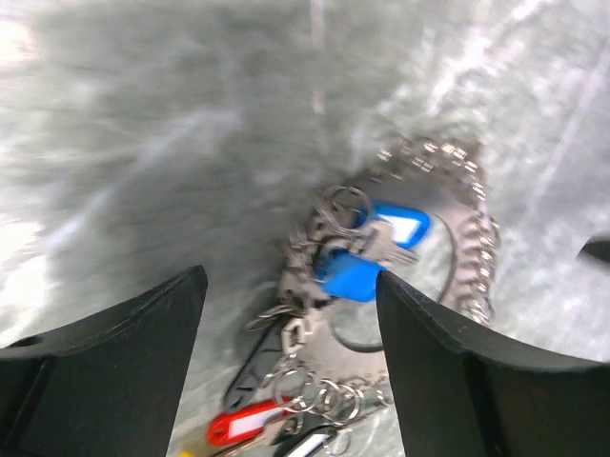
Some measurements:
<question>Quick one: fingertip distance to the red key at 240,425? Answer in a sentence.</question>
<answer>The fingertips are 9.9 cm from the red key at 240,425.</answer>
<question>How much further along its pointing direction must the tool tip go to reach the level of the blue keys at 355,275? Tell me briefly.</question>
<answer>Roughly 1.7 cm.</answer>
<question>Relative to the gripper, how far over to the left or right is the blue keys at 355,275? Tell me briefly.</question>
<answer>Roughly 3.1 cm right.</answer>
